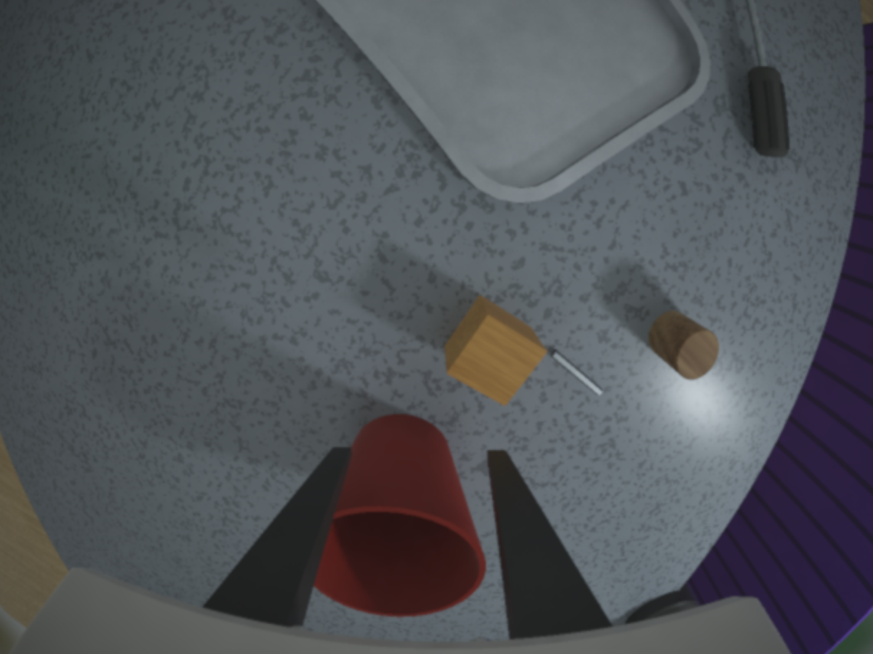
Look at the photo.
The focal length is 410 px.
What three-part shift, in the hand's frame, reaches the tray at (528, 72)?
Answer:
right by 2.1 inches, then up by 6.5 inches, then forward by 2.9 inches
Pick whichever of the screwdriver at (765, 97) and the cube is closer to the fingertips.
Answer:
the cube
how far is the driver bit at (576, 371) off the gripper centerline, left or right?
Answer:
right by 3.4 inches
